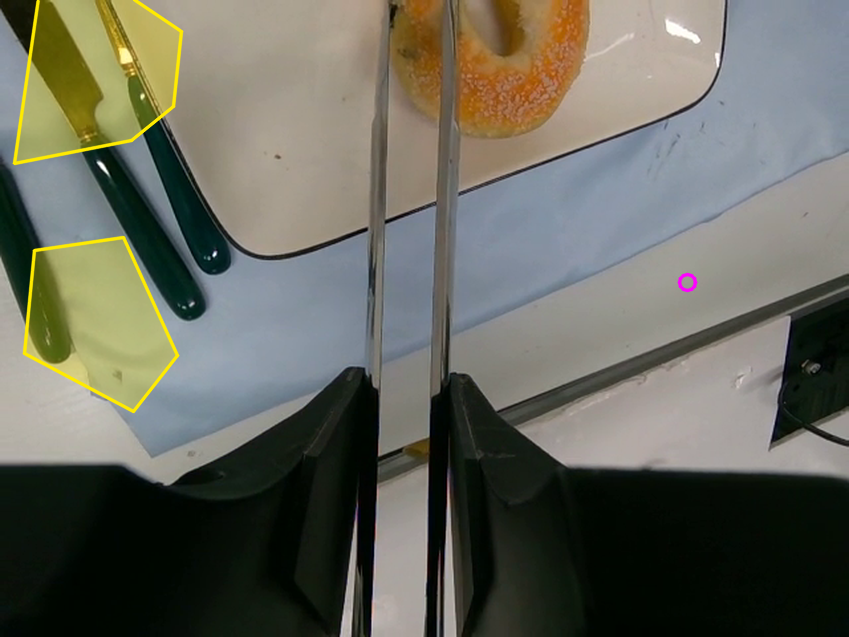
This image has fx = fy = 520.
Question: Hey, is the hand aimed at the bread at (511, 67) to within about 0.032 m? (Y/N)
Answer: N

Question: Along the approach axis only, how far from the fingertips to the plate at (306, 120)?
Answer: The plate at (306, 120) is 0.119 m ahead.

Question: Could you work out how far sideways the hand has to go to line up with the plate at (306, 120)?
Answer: Around 0.043 m left.

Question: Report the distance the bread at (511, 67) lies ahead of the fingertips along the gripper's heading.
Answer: About 0.124 m.

